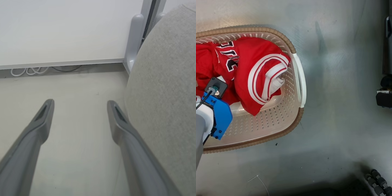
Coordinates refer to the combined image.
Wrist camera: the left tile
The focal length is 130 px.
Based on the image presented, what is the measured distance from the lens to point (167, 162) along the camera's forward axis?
0.537 ft

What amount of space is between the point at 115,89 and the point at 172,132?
401 mm

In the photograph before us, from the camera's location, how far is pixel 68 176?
33.0 cm

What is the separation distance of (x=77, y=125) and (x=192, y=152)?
339mm

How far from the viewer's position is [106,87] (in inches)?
21.94

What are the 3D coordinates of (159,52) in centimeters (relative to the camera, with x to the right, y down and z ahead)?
(8.6, -6.5, 19.9)

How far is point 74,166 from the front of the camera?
0.34 metres

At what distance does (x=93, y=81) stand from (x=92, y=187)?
391mm

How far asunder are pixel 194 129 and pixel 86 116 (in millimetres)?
353

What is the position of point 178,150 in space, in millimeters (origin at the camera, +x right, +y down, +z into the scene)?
(84, 54, 147)

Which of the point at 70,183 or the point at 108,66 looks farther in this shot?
the point at 108,66

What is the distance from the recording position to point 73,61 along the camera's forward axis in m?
0.54

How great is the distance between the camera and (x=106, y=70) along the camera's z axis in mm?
636

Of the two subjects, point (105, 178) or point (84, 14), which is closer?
point (105, 178)

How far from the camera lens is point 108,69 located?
0.65 m

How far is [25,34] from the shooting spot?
43.2 cm

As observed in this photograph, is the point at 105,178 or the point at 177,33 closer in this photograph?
the point at 177,33
